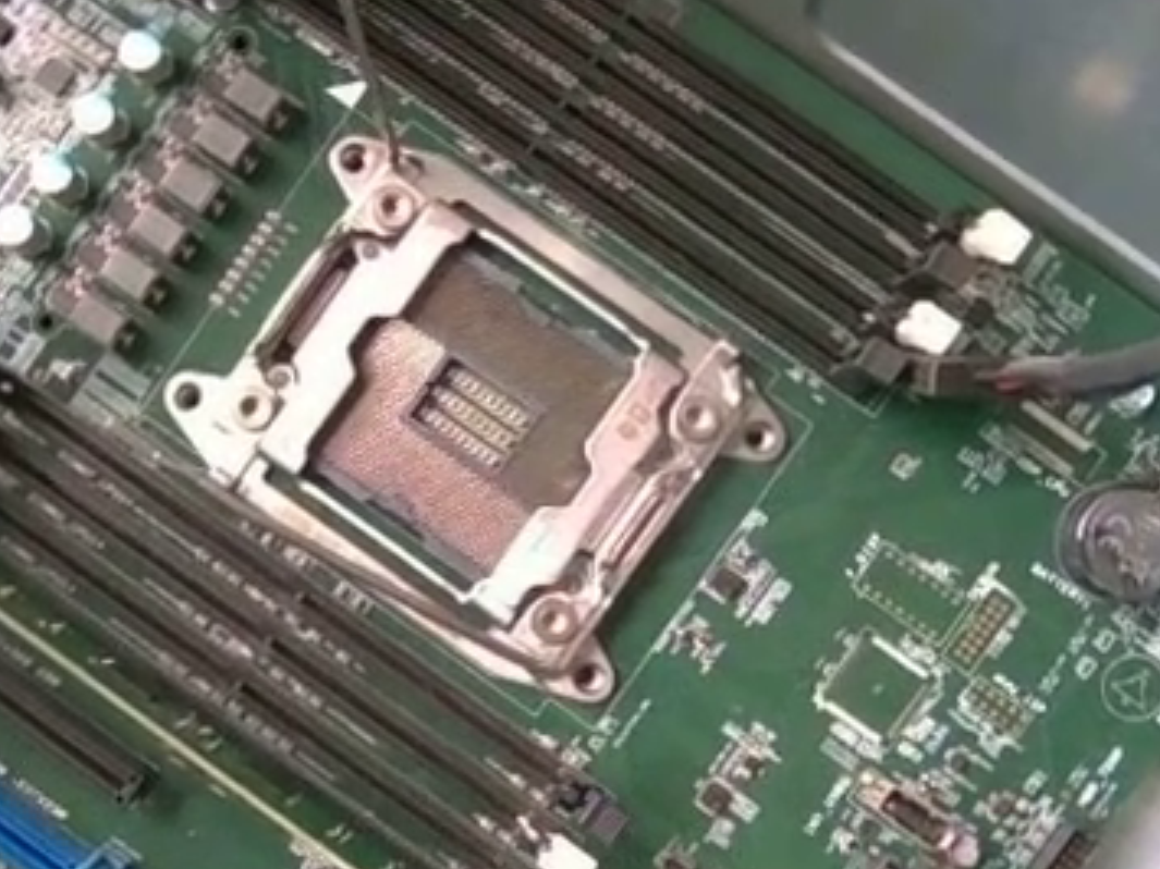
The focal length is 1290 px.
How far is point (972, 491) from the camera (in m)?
0.24
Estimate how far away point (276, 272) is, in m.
0.25
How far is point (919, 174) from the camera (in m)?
0.24
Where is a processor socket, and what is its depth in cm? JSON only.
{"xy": [462, 406], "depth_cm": 24.8}
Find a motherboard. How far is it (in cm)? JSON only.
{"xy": [289, 521], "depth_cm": 25.0}
